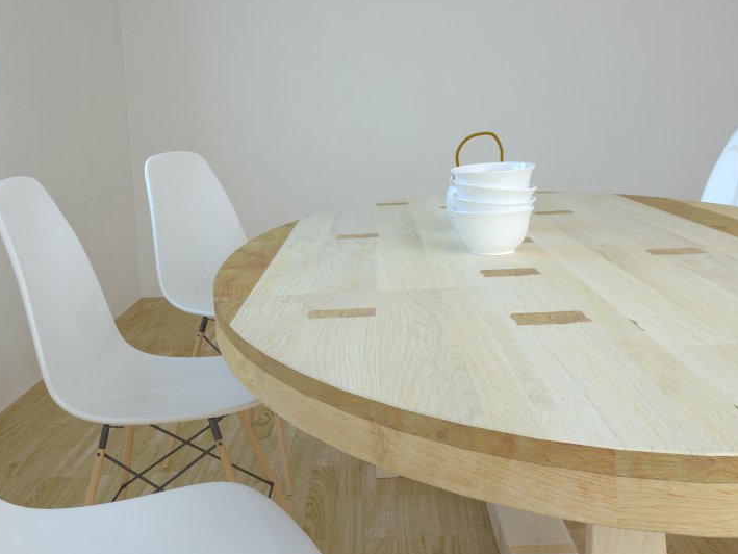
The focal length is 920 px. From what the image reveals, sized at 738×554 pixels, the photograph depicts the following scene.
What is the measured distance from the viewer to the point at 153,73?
5.01 m

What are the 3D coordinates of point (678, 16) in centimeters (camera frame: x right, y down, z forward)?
(167, -141, 494)

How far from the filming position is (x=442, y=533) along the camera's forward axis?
221 centimetres

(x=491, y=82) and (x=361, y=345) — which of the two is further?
(x=491, y=82)

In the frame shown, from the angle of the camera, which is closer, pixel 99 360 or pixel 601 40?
pixel 99 360

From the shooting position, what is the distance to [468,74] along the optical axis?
16.4 ft

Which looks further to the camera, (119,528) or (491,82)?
(491,82)

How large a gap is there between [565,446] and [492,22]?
177 inches

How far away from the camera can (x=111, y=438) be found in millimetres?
2950

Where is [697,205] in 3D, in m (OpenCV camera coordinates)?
(0.80, -0.17, 2.24)

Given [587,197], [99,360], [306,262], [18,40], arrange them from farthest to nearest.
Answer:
[18,40] > [587,197] > [99,360] > [306,262]

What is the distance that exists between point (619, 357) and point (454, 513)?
143 centimetres

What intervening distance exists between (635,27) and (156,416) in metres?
4.08

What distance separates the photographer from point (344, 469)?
8.60ft

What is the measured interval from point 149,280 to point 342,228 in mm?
3304

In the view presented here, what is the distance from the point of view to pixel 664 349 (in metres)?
1.00

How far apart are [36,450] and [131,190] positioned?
2444 mm

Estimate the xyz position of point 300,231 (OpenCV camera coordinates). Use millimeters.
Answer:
(-158, -104, 2113)

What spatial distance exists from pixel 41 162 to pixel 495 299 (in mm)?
2899

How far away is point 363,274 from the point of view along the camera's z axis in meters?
1.53

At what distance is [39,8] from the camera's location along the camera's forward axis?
3727 millimetres

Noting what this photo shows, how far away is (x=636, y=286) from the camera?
1329mm

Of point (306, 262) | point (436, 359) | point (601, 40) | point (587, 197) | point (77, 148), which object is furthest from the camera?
point (601, 40)
